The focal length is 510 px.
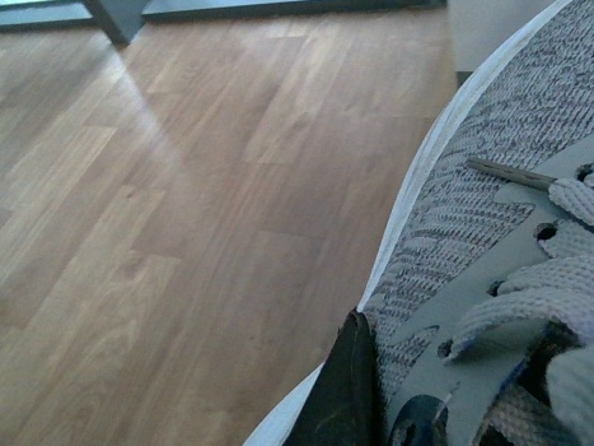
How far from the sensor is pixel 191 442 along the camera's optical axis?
0.63 metres

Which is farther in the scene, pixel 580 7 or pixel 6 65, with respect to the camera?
pixel 6 65

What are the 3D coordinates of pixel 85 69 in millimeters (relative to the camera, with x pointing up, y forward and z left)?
(394, 1329, 542)

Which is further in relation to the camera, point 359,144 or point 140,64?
point 140,64

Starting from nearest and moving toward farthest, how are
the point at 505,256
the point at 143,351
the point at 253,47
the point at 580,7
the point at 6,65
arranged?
the point at 505,256
the point at 580,7
the point at 143,351
the point at 253,47
the point at 6,65

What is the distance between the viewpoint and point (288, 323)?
2.218ft

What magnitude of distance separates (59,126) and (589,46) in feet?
4.13

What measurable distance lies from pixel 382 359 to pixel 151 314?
733mm

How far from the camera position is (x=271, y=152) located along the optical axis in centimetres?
88.5

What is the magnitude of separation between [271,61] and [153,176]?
0.34 metres

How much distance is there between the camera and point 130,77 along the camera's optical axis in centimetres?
122.0

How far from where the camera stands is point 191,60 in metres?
1.17

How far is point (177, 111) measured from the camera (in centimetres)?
106.2

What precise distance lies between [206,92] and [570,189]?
3.443 feet

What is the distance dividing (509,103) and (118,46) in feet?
4.62

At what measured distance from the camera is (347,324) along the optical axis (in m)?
0.09

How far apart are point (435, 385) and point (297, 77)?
97.2 centimetres

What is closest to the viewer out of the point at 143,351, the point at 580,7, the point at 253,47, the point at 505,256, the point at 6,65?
the point at 505,256

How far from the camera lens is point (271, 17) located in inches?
46.29

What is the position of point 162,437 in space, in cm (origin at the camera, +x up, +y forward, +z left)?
(-26.9, 64.7, 16.9)

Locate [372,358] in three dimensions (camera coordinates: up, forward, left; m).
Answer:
(-0.022, 0.081, -0.012)

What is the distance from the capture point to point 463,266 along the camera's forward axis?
84mm

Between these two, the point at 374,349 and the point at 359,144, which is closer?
the point at 374,349
